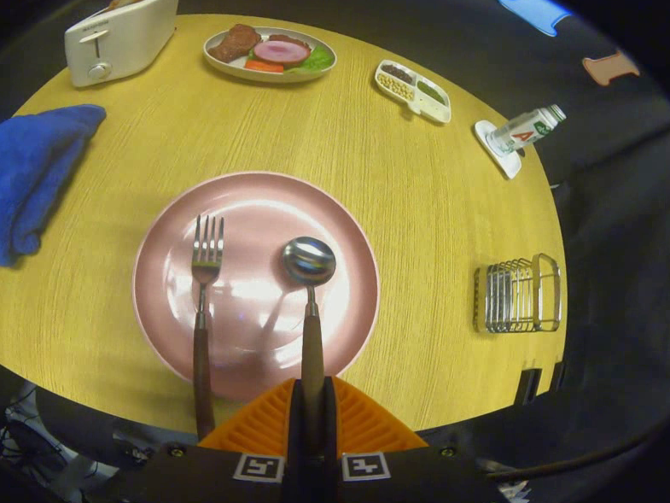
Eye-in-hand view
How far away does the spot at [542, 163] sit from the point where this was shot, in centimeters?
around 75.3 cm
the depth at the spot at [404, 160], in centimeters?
around 36.1 cm
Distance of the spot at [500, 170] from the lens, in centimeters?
around 49.5 cm
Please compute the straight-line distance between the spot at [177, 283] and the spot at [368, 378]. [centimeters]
around 20.6 cm
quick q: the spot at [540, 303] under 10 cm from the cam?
no
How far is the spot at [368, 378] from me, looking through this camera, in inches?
around 9.9 in
